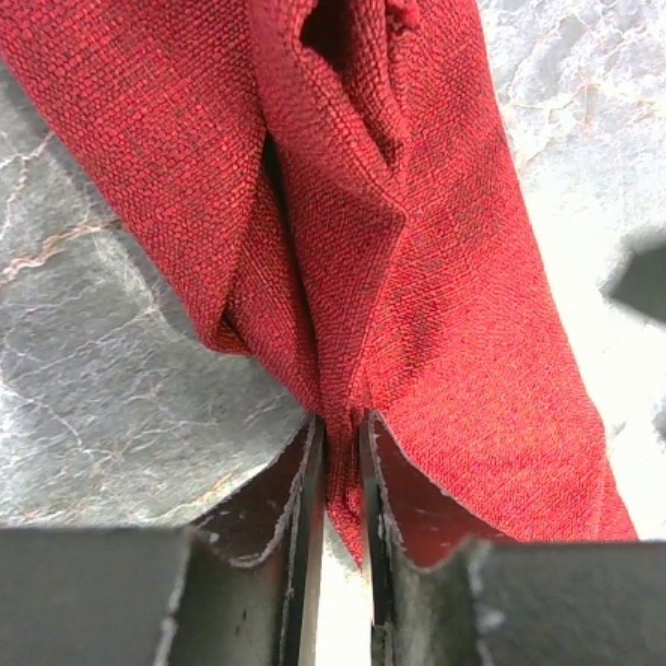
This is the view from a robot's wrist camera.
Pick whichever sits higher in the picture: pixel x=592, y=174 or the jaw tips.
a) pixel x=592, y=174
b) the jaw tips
a)

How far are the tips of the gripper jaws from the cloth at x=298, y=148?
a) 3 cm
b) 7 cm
b)

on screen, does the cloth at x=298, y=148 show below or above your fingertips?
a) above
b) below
a)

